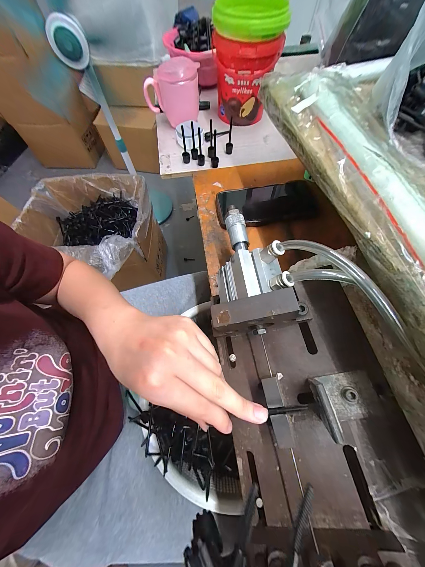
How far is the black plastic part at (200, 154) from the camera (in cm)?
36.1
